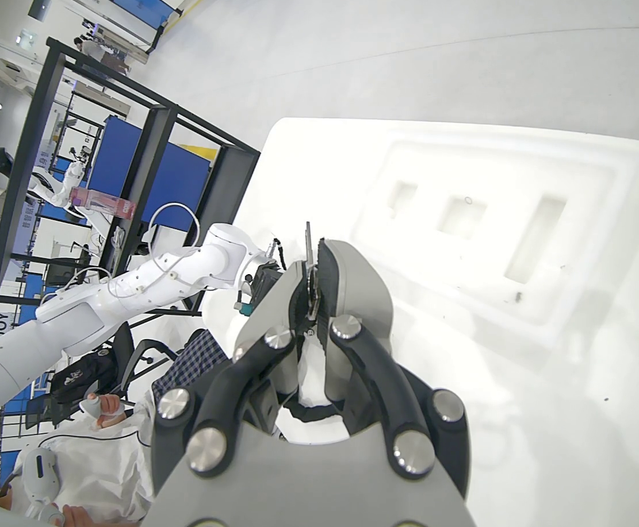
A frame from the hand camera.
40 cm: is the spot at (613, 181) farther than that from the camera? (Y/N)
N
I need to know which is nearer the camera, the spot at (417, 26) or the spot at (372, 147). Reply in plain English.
Depth-wise, of the spot at (417, 26) and the spot at (372, 147), the nearer is the spot at (372, 147).
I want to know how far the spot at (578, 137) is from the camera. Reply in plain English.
From where the picture was taken, the spot at (578, 137) is about 27 cm away.
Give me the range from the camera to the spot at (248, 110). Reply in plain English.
The camera sees the spot at (248, 110) at a depth of 211 cm.
